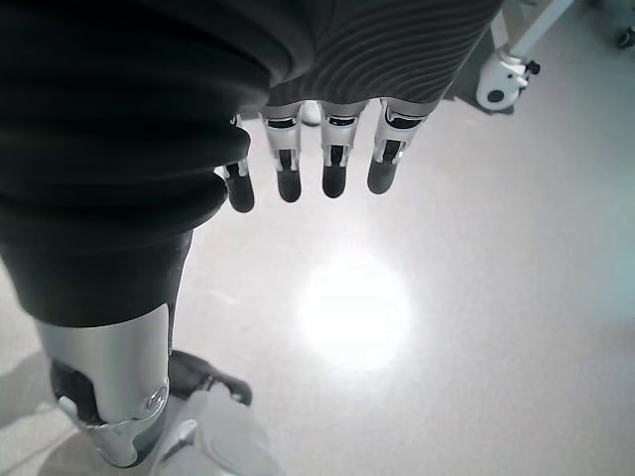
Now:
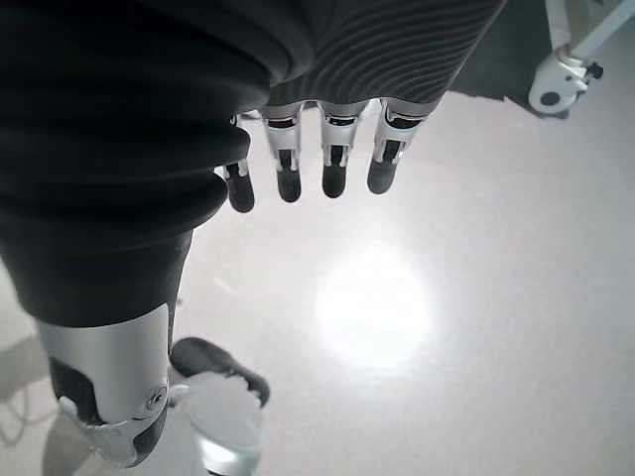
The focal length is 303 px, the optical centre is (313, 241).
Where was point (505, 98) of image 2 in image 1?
[455, 98]
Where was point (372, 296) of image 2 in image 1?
[346, 291]
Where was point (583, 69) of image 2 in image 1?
[523, 67]
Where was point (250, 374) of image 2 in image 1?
[230, 379]
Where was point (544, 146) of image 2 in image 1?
[494, 140]
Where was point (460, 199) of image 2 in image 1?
[422, 194]
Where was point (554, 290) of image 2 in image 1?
[513, 271]
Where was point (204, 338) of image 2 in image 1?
[181, 349]
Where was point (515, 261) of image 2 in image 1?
[476, 248]
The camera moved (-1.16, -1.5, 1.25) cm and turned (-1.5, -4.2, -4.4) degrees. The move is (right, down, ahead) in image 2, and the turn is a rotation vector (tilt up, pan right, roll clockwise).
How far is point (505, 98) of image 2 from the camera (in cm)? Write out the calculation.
In image 1: (455, 98)
Lens distortion: small
Without the rotation = (455, 98) rotated by (1.5, 4.2, 4.4) degrees = (497, 95)
Shift in x = 497 - 505 = -8 px, too small to triangulate
Depth ~ 75.5 cm
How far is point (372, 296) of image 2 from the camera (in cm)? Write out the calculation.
In image 1: (346, 291)
Lens distortion: small
Without the rotation = (346, 291) rotated by (1.5, 4.2, 4.4) degrees = (365, 287)
Shift in y = 287 - 296 = -9 px, too small to triangulate
Depth ~ 58.7 cm
